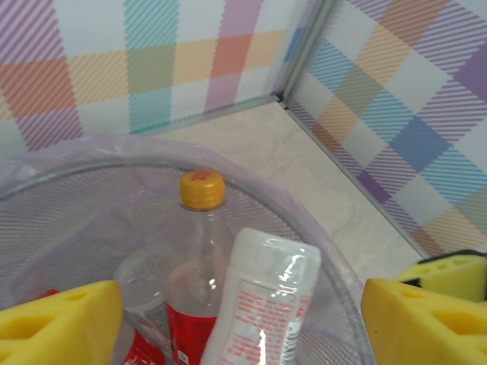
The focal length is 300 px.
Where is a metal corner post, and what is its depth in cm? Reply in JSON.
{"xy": [304, 46], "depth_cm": 70.0}
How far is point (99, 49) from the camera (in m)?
0.437
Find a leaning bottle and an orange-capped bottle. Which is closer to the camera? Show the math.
Leaning bottle: at (262, 303), depth ≈ 16.9 cm
Orange-capped bottle: at (202, 190), depth ≈ 19.3 cm
Compare the depths: 16.9 < 19.3
Answer: leaning bottle
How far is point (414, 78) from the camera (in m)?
0.568
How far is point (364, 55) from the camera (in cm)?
62.7
